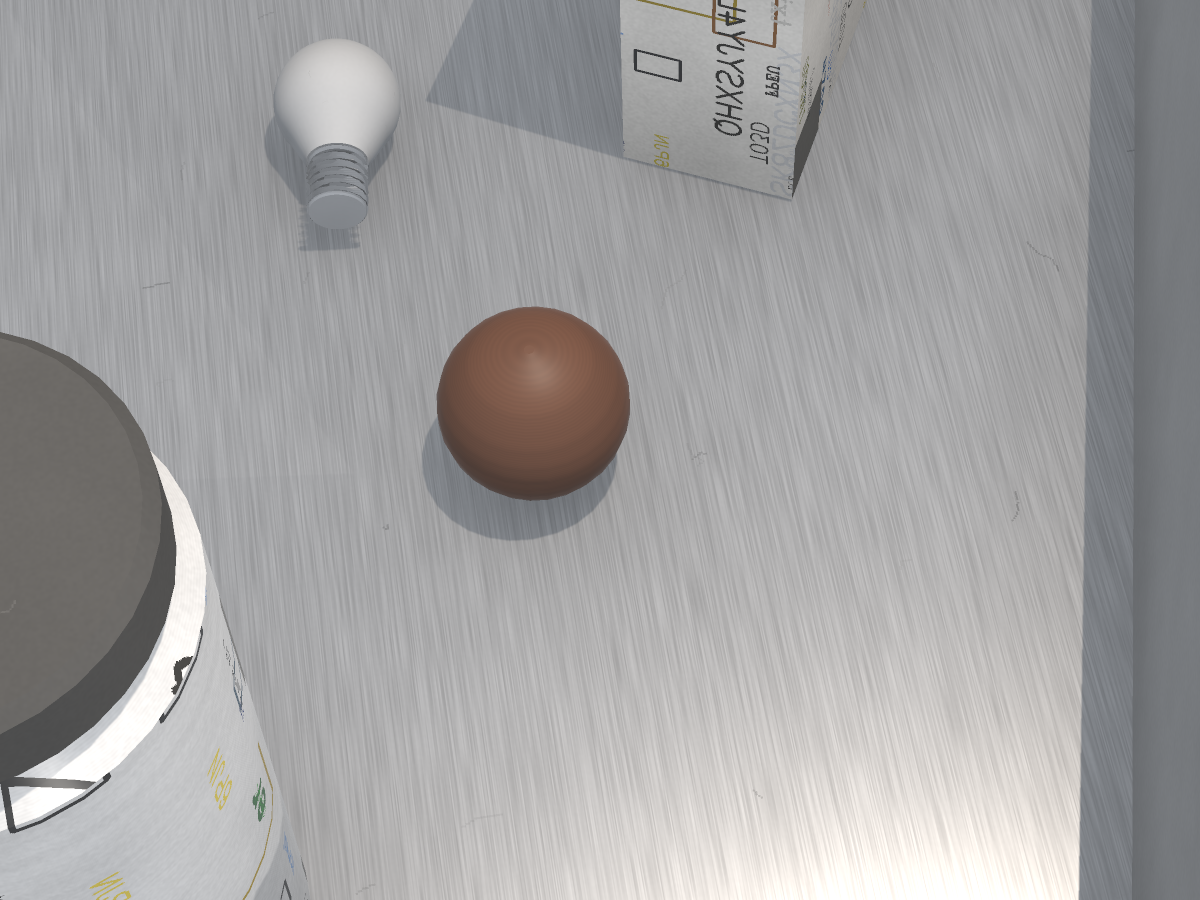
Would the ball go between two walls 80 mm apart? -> Yes.
